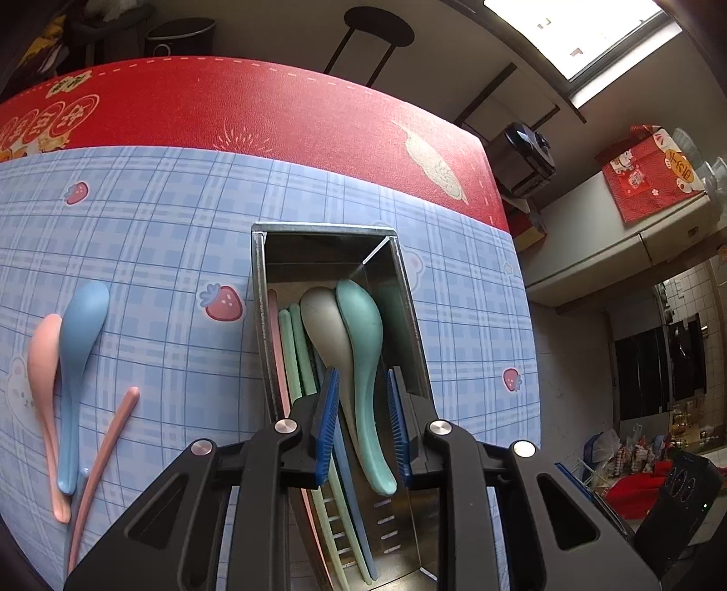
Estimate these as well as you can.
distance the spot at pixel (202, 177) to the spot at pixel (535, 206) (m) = 1.758
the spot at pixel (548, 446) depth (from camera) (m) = 1.251
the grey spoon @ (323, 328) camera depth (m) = 0.167
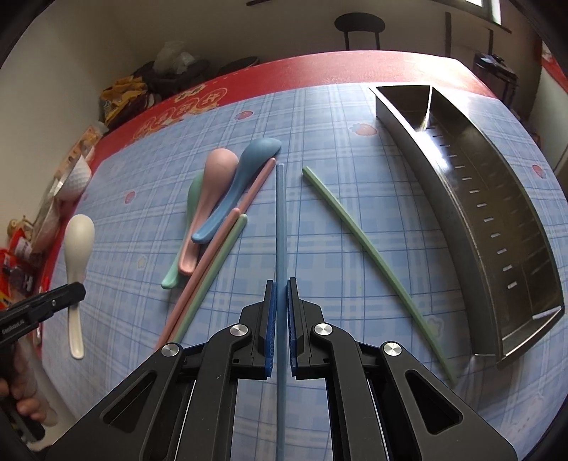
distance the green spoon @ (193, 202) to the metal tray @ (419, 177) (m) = 0.216
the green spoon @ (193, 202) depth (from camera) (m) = 0.207
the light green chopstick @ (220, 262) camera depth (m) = 0.179
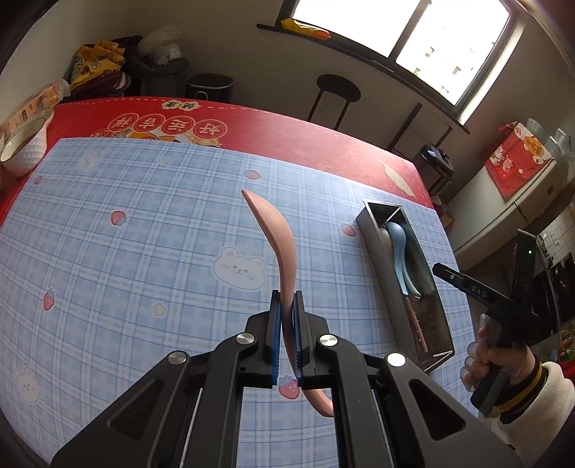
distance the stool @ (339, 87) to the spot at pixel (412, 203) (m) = 0.836
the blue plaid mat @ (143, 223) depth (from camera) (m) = 0.247
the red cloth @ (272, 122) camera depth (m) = 0.469
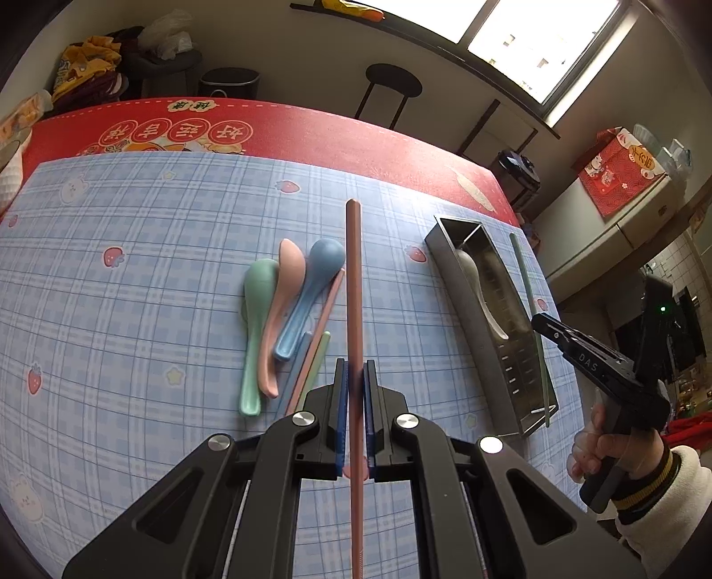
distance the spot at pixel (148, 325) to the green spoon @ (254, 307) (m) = 0.099
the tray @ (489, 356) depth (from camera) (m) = 0.260
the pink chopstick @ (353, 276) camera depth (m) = 0.128
